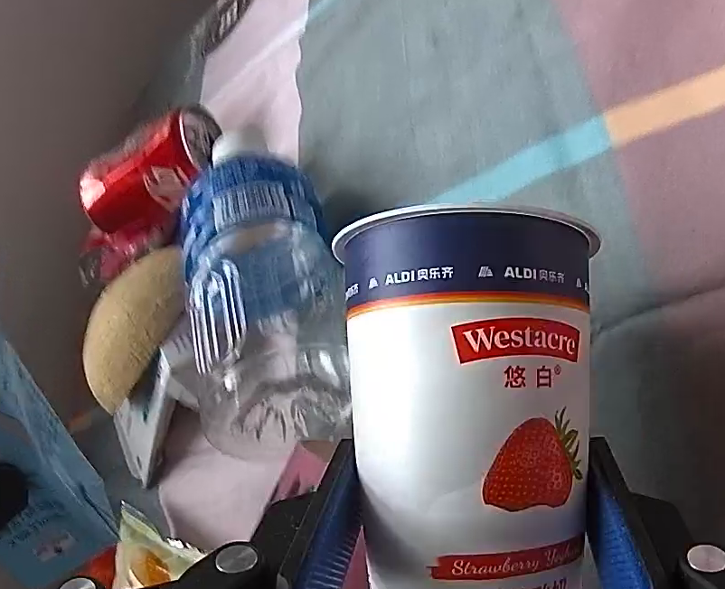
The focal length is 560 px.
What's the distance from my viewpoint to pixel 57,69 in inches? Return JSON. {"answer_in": 24.2}
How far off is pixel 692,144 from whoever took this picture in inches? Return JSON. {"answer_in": 5.8}
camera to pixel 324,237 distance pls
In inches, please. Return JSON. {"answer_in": 9.5}
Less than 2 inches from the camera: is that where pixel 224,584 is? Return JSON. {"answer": false}
